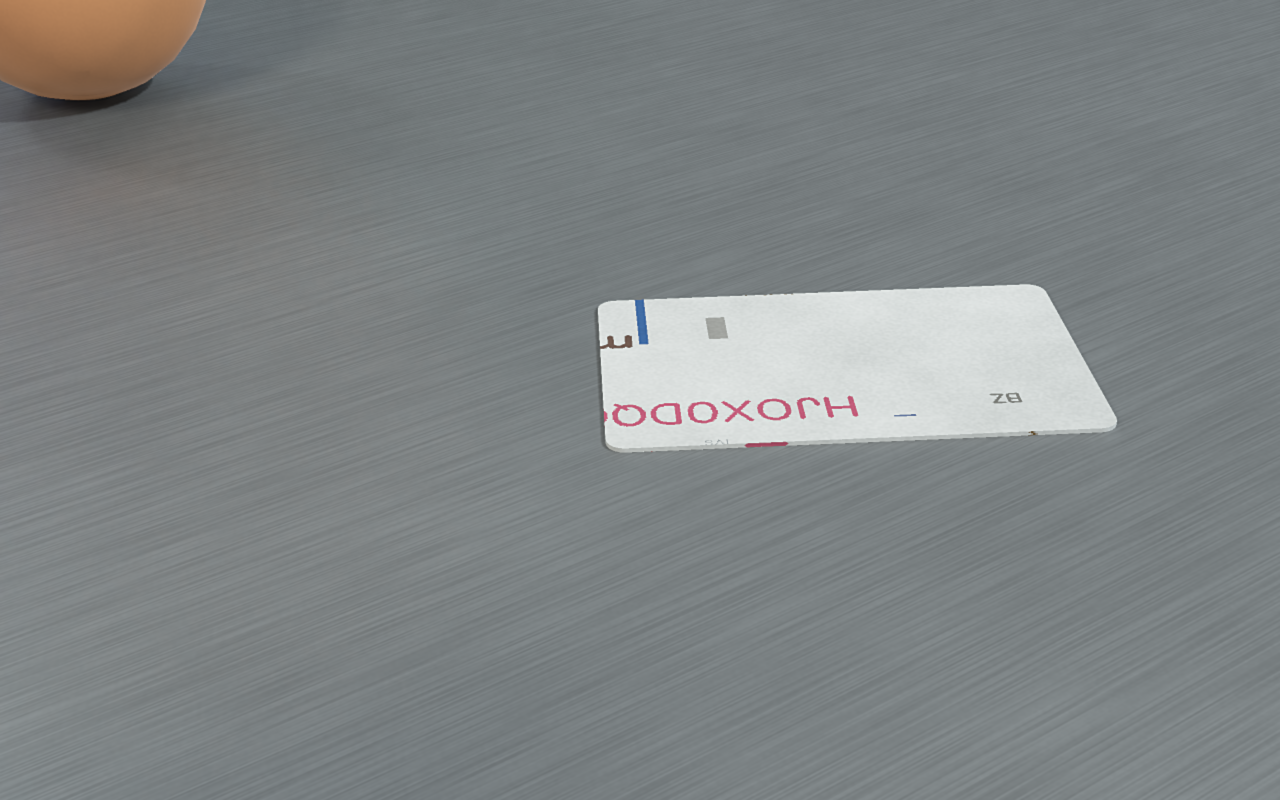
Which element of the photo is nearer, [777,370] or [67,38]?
[777,370]

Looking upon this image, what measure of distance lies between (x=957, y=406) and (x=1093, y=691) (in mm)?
75

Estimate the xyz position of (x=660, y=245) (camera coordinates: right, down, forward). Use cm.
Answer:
(0.4, -3.2, 35.6)

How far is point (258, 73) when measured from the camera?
453 mm

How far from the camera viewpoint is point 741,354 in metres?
0.313

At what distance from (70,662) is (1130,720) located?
14.5cm

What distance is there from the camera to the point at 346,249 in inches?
14.08

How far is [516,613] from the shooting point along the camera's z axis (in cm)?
25.0

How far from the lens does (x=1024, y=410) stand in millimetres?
294

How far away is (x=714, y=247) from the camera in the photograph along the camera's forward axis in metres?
0.355

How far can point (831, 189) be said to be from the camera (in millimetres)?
379

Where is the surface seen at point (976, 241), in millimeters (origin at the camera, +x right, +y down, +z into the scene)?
(69, -32, 355)

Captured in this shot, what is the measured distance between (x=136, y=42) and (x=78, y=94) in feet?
0.075

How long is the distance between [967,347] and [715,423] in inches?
2.09

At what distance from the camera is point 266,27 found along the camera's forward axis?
1.593 feet

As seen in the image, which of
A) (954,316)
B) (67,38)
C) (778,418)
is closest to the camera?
(778,418)

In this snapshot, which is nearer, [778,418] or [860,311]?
[778,418]

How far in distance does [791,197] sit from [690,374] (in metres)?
0.083

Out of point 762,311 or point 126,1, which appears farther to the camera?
point 126,1

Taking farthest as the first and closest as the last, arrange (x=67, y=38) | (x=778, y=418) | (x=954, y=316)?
(x=67, y=38) → (x=954, y=316) → (x=778, y=418)

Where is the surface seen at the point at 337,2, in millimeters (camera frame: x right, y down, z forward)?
(-88, -116, 504)

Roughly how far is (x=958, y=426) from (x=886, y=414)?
0.012 metres

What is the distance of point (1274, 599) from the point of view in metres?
0.249
